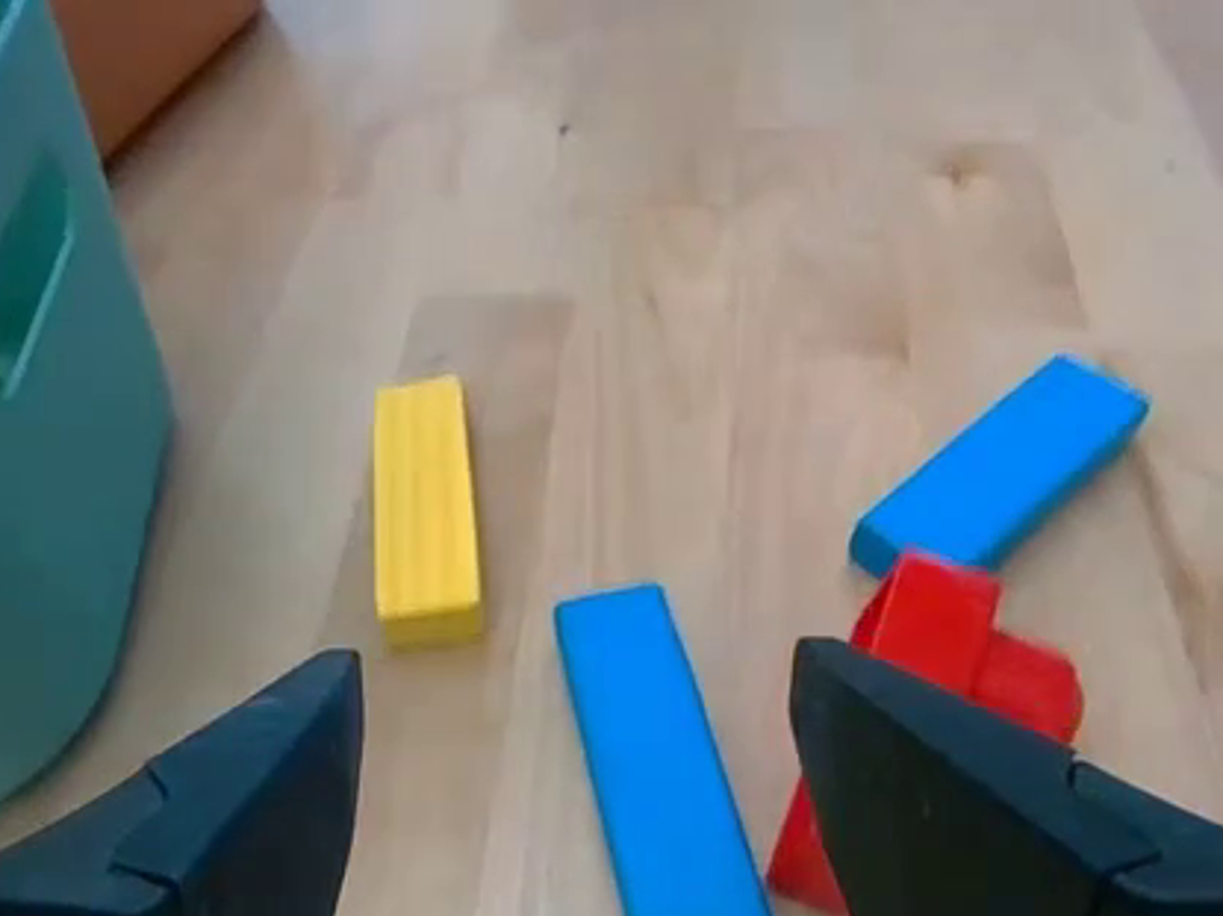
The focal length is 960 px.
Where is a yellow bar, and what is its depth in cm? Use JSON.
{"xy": [425, 508], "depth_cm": 22.7}
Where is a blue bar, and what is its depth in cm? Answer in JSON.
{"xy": [661, 773], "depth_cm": 18.1}
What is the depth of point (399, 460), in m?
0.237
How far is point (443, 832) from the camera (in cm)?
19.4
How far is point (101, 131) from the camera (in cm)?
34.9
